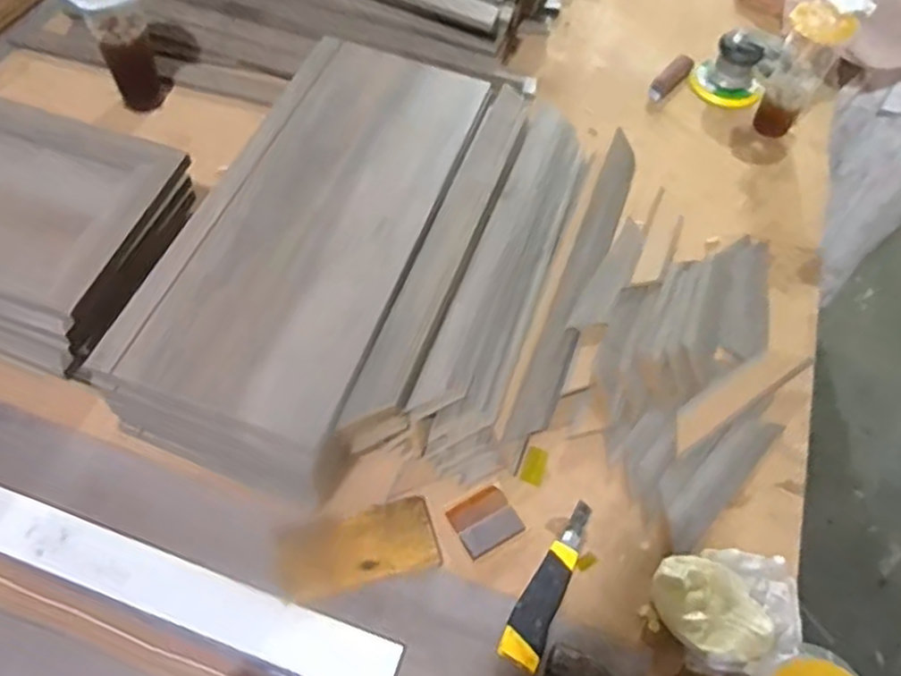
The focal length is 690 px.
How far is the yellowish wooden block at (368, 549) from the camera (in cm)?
67.4
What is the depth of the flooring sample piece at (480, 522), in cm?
71.3
